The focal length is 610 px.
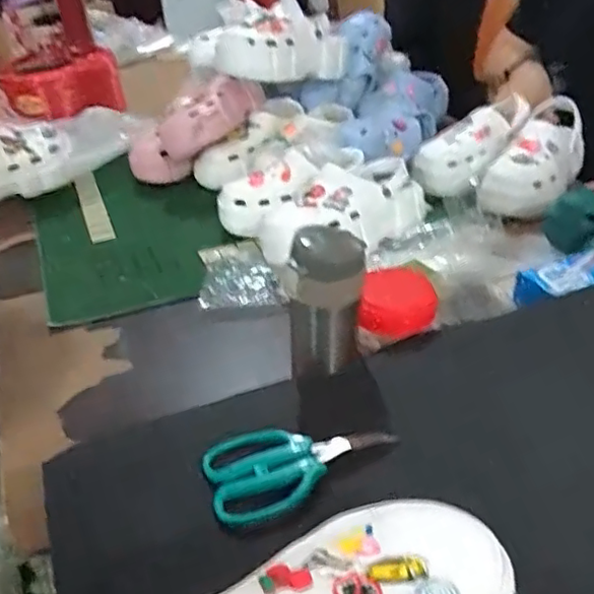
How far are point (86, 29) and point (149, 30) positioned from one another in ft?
1.40

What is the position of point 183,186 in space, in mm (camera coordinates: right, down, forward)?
(-222, -206, 1208)

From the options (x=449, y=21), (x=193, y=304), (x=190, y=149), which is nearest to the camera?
(x=193, y=304)

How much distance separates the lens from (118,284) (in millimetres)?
942

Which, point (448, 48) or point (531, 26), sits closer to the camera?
point (531, 26)

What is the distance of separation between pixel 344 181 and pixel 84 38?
1235 millimetres

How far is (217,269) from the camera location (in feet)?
2.96

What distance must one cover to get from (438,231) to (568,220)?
17.4 centimetres

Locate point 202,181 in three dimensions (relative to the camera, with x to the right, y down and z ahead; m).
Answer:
(-0.183, -0.214, 1.197)

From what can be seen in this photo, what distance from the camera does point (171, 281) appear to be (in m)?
0.97

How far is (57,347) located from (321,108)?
69.9 centimetres

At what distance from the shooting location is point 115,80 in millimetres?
1602

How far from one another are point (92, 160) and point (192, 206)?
0.680 ft

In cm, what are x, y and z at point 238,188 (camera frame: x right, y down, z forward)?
(-9.5, -16.6, 99.2)

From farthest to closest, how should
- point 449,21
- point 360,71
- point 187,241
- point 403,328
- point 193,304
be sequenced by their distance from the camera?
1. point 449,21
2. point 360,71
3. point 187,241
4. point 193,304
5. point 403,328

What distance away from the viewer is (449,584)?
11.33 inches

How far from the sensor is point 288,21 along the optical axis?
1101 mm

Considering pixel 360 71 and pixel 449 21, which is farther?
pixel 449 21

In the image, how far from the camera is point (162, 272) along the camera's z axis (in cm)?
97.4

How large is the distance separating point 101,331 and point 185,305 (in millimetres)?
119

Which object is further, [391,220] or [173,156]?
[173,156]

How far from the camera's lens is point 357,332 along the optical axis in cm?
58.1

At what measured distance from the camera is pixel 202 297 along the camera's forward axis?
0.84 m
